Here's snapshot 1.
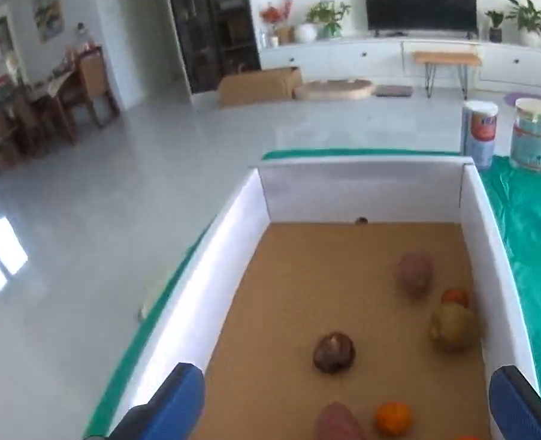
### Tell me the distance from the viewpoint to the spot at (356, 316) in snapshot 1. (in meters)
0.387

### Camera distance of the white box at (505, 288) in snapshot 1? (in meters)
0.256

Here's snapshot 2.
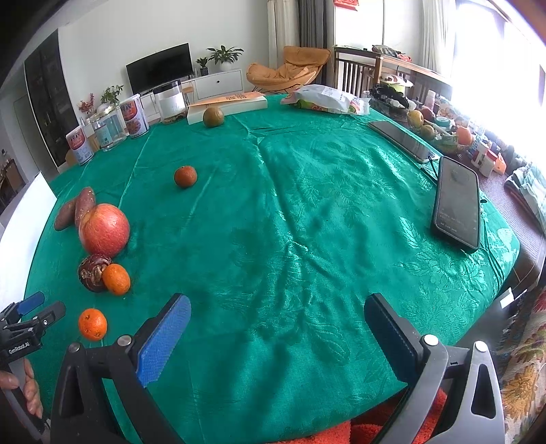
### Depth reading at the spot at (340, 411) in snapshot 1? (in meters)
0.272

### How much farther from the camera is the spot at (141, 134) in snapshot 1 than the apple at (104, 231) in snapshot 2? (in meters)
2.957

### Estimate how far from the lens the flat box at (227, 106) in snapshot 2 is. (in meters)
0.440

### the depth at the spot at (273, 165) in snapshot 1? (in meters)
0.508

